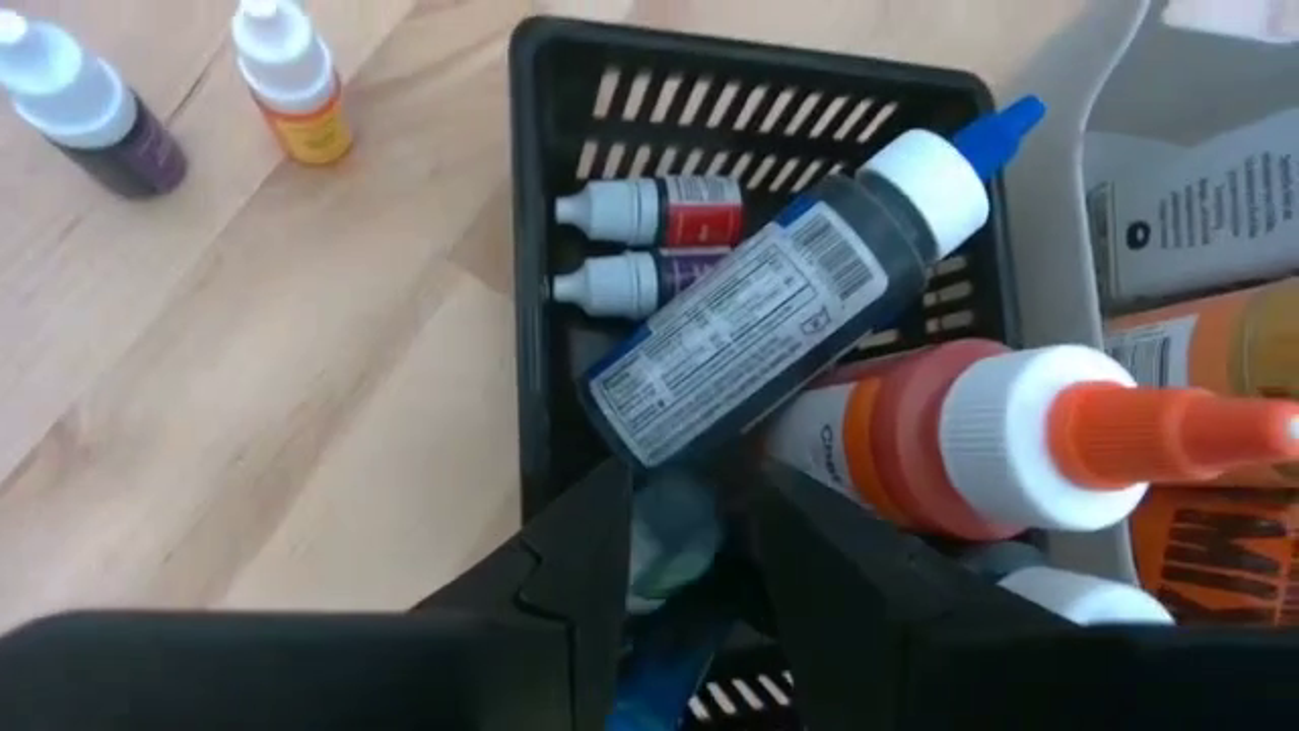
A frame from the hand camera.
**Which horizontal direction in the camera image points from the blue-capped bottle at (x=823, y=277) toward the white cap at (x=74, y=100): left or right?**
Left

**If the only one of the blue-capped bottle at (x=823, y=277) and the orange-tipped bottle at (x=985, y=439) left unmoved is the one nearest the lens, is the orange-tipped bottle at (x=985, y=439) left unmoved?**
Yes

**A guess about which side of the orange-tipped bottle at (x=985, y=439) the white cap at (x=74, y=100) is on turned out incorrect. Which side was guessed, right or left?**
Right

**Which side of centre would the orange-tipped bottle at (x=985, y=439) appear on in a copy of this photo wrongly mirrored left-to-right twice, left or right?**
Right

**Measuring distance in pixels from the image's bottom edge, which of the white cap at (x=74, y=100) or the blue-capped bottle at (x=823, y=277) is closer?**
The blue-capped bottle

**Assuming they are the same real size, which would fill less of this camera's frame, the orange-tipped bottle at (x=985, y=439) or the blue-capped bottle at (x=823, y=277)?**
The blue-capped bottle

